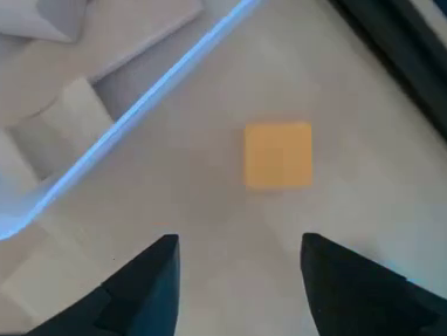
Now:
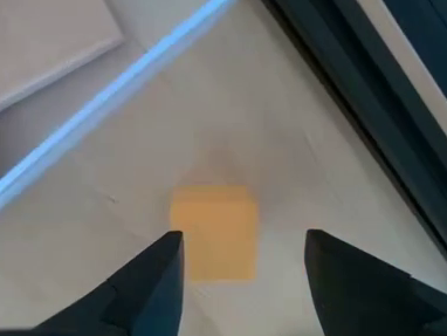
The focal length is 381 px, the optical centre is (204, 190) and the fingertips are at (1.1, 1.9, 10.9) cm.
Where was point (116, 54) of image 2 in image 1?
[199, 21]
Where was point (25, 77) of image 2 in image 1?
[134, 42]
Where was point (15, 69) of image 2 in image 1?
[128, 36]
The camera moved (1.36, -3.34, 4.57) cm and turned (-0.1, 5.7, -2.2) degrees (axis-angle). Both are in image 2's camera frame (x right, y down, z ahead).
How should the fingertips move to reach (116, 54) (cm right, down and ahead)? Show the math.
Match in image 1: (199, 21)
Lens distortion: small
Corrected for the turn = (199, 21) rotated by (0.1, -5.7, 2.2) degrees = (167, 18)
Parallax in x = 167 - 116 = 51 px
Pixels from centre = 167 - 204 = -37 px
Depth = (focal length * move right - pixels from centre * move ahead) / parallax = (381 * 1.36 - (-37) * 4.57) / 51 = (518.16 - (-169.09)) / 51 = 687.25 / 51 = 13.5 cm
Right of the camera = (x - centre x) * depth / focal length = (116 - 204) * 13.5 / 381 = -3.1 cm
Down from the camera = (y - centre y) * depth / focal length = (54 - 190) * 13.5 / 381 = -4.8 cm
Offset = (right, down, depth) - fingertips = (-3.1, -4.8, 13.5) - (1.1, 1.9, 10.9) = (-4.2, -6.7, 2.6) cm
Is that point where the fingertips would close? no
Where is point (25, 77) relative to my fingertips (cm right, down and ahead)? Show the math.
Match in image 1: (134, 42)
Lens distortion: small
Corrected for the turn = (134, 42) rotated by (0.1, -5.7, 2.2) degrees = (100, 34)
Parallax in x = 100 - 25 = 75 px
Pixels from centre = 100 - 204 = -104 px
Depth = (focal length * move right - pixels from centre * move ahead) / parallax = (381 * 1.36 - (-104) * 4.57) / 75 = (518.16 - (-475.28)) / 75 = 993.44 / 75 = 13.2 cm
Right of the camera = (x - centre x) * depth / focal length = (25 - 204) * 13.2 / 381 = -6.2 cm
Down from the camera = (y - centre y) * depth / focal length = (77 - 190) * 13.2 / 381 = -3.9 cm
Offset = (right, down, depth) - fingertips = (-6.2, -3.9, 13.2) - (1.1, 1.9, 10.9) = (-7.3, -5.8, 2.3) cm
Is that point where the fingertips would close? no
